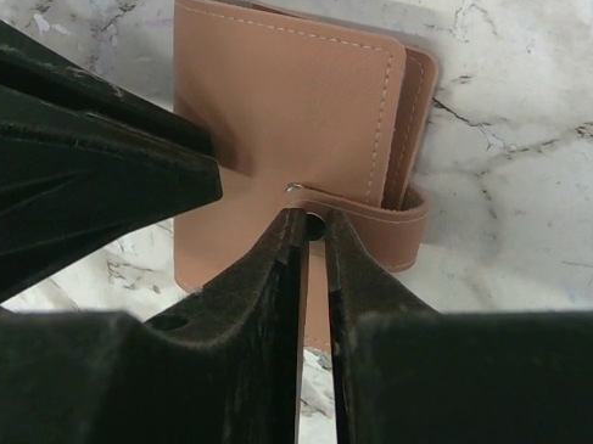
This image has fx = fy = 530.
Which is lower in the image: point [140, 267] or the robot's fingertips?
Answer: Point [140, 267] is lower in the image.
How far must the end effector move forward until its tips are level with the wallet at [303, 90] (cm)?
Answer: 2.4 centimeters along the approach axis.
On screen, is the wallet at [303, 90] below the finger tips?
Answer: No.
